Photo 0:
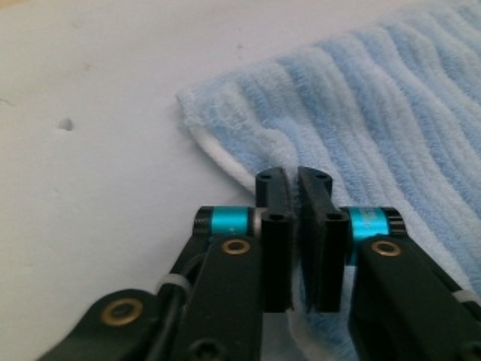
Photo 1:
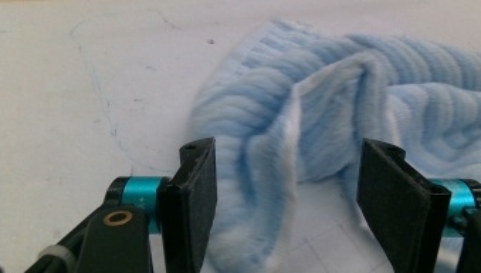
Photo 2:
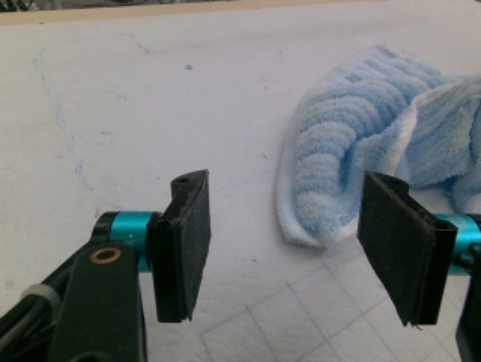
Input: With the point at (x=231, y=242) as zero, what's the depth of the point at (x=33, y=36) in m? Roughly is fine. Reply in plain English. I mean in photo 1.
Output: Compared with the point at (x=231, y=242), the point at (x=33, y=36) is farther from the lens by 0.11 metres.
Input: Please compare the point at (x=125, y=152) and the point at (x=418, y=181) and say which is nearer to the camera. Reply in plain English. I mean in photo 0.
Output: Of the point at (x=418, y=181) and the point at (x=125, y=152), the one nearer the lens is the point at (x=418, y=181).
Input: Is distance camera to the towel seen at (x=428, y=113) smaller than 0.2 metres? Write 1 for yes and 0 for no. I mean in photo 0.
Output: 1
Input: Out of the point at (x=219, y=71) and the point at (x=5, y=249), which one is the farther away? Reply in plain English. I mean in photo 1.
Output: Between the point at (x=219, y=71) and the point at (x=5, y=249), the more distant from the lens is the point at (x=219, y=71).
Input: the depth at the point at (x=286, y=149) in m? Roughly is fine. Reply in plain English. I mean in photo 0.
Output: Seen from the camera, the point at (x=286, y=149) lies at a depth of 0.11 metres.
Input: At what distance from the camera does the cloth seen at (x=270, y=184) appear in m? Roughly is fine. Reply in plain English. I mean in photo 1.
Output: The cloth seen at (x=270, y=184) appears at a camera distance of 0.12 metres.
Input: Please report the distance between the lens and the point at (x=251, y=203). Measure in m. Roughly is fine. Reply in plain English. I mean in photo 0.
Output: The distance between the camera and the point at (x=251, y=203) comes out to 0.10 metres.
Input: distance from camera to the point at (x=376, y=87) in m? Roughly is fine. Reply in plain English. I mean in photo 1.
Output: By my estimate, the point at (x=376, y=87) is 0.14 metres from the camera.
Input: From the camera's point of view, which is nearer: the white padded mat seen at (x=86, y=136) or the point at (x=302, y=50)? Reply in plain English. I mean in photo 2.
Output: Checking the white padded mat seen at (x=86, y=136) against the point at (x=302, y=50), the one with less depth is the white padded mat seen at (x=86, y=136).
